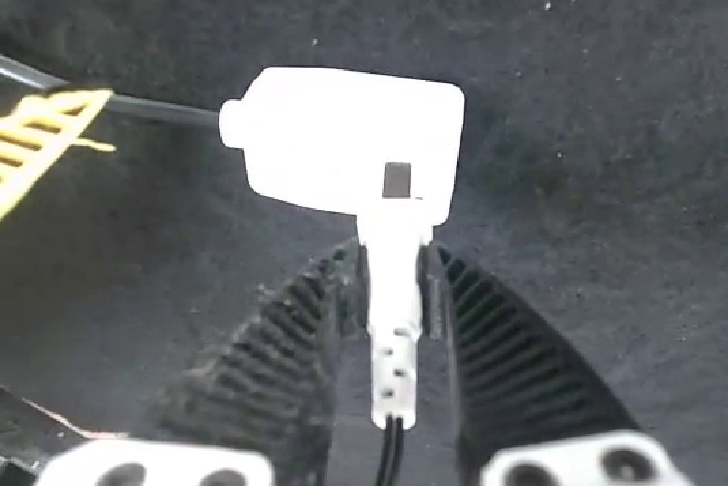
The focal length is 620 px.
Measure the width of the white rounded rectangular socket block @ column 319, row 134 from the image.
~3.3 cm

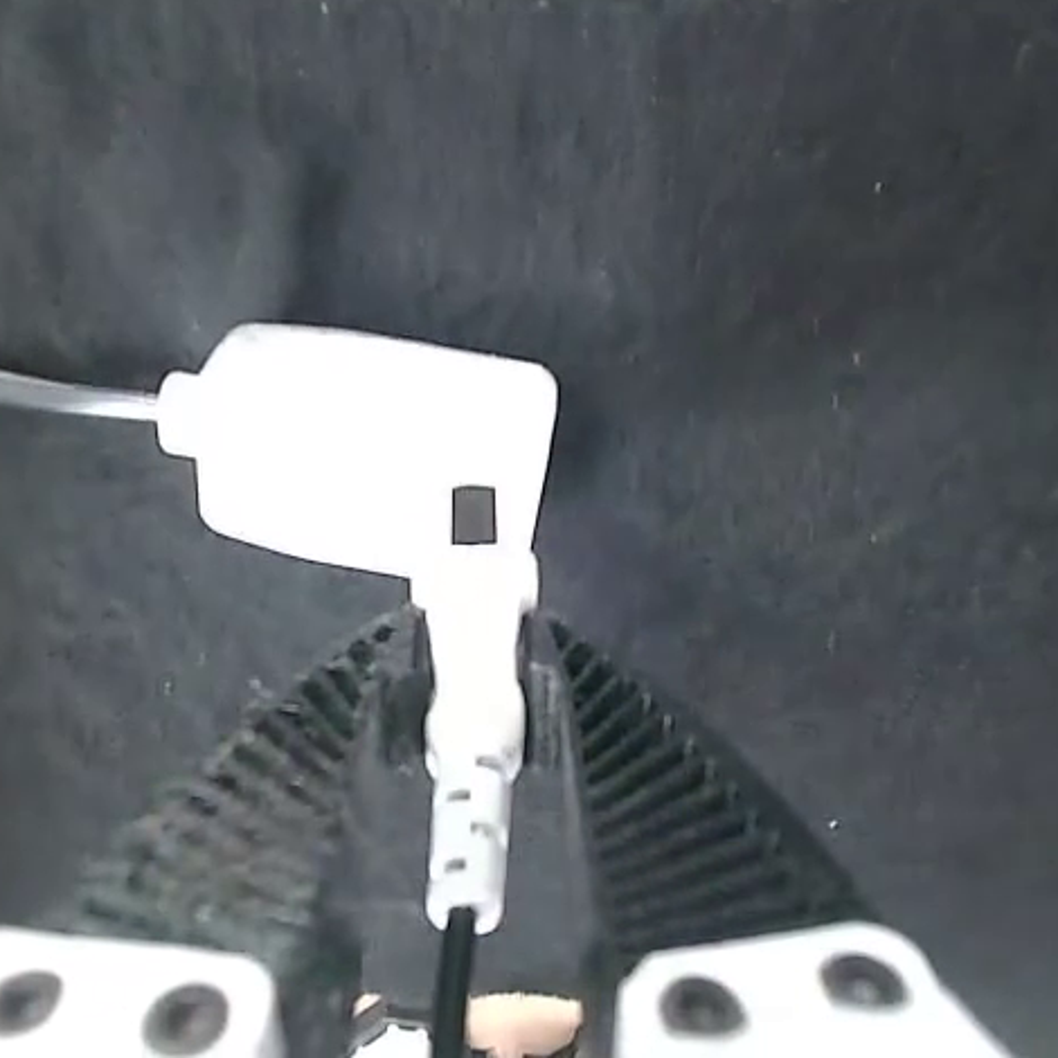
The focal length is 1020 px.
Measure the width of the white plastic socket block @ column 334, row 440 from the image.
~3.6 cm

